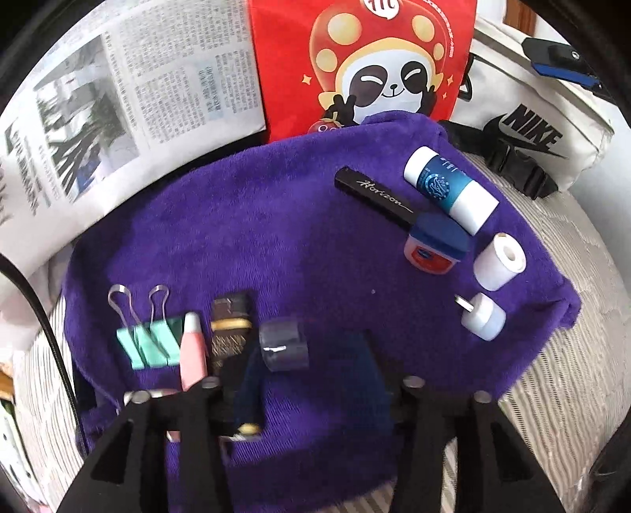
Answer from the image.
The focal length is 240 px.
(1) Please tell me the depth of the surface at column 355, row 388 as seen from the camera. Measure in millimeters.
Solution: 114 millimeters
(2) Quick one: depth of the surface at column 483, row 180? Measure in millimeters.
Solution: 148 millimeters
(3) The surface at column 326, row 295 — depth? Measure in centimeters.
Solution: 13.8 centimeters
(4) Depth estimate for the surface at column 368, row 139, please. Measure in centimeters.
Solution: 17.5 centimeters
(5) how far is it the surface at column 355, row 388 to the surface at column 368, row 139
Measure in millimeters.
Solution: 183 millimeters
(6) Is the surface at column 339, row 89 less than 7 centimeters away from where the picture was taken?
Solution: no
